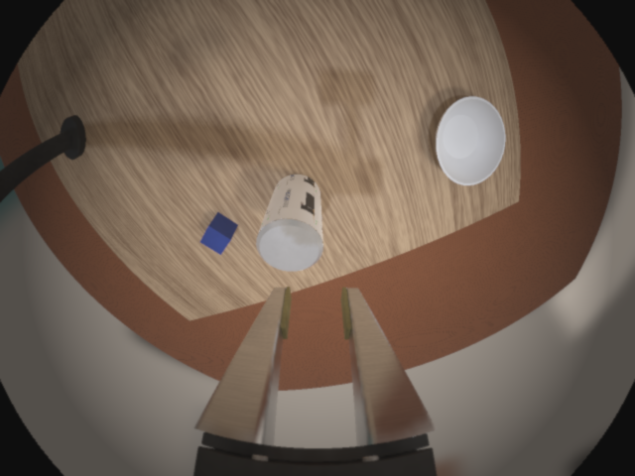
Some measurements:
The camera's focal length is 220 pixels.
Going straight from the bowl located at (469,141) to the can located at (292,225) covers 11.2 in.
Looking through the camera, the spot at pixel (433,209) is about 12.5 in away.
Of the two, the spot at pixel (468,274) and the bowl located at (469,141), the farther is the spot at pixel (468,274).
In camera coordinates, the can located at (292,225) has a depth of 7.4 in.
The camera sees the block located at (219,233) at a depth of 11.5 in.
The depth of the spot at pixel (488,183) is 11.2 in.
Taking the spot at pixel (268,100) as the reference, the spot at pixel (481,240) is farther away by 51.7 in.
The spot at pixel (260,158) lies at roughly 10.6 in from the camera.
